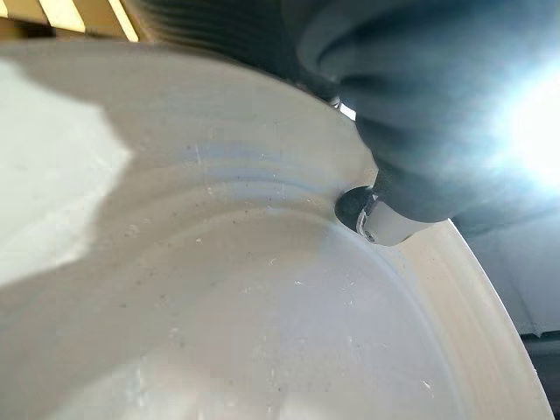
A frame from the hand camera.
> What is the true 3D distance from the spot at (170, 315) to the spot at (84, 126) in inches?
1.9 in
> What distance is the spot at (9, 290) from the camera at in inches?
2.1 in
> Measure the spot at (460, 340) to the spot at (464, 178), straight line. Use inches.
4.0 in
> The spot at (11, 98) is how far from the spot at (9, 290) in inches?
1.5 in
